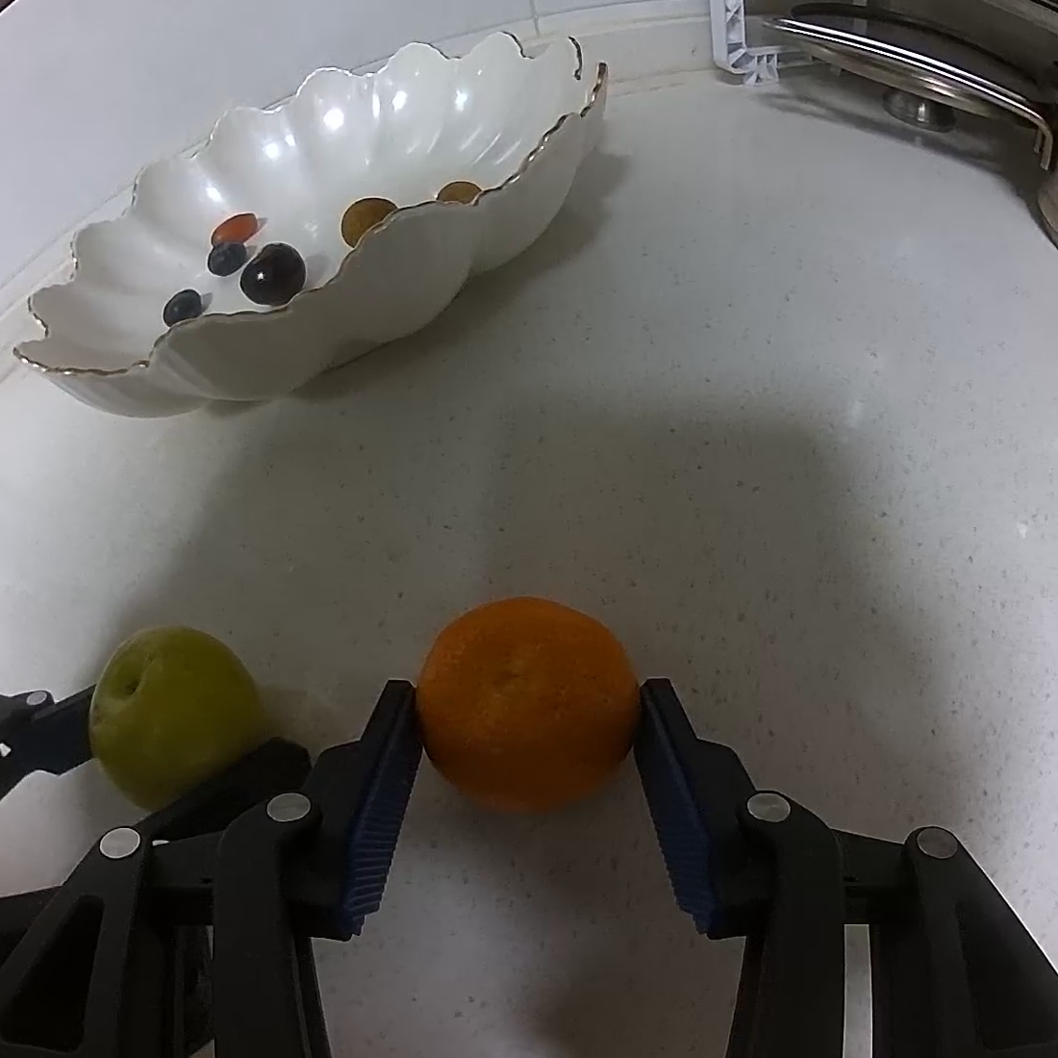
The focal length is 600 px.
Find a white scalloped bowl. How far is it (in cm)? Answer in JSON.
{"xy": [499, 118], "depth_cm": 24.7}
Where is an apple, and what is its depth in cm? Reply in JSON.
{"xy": [179, 708], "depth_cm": 10.9}
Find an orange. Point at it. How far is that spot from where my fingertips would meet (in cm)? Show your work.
Where the fingertips would meet: at (532, 698), depth ≈ 12.9 cm
Orange: at (526, 691), depth ≈ 10.2 cm
Forward = object depth - fingertip depth = 10.2 - 12.9 = -2.7 cm
Right of the fingertips ≈ -0.1 cm
Down from the fingertips ≈ -0.9 cm
Total distance = √(forward² + right² + down²) = √((-2.7)² + (-0.1)² + (-0.9)²) = 2.8 cm
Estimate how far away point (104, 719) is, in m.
0.108
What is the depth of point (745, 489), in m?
0.155
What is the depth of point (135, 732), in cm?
10.6
